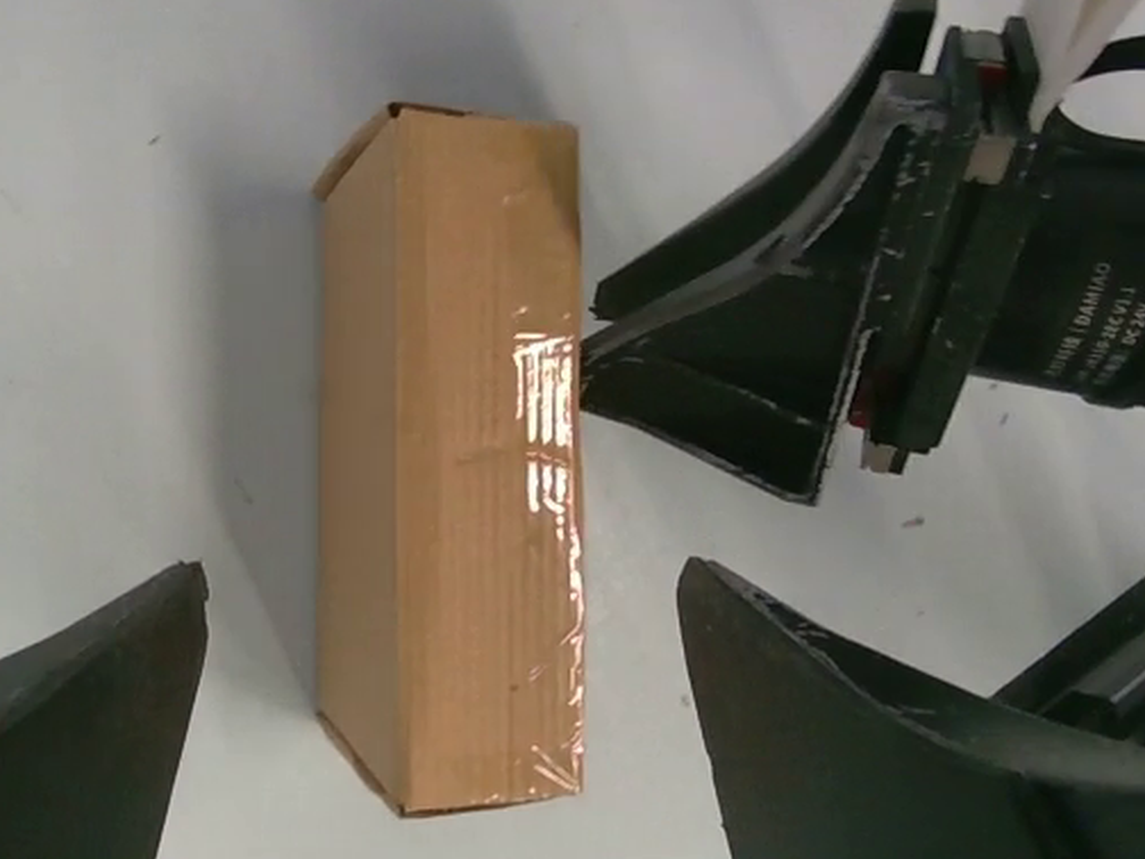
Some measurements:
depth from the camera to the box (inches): 8.9
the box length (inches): 6.9
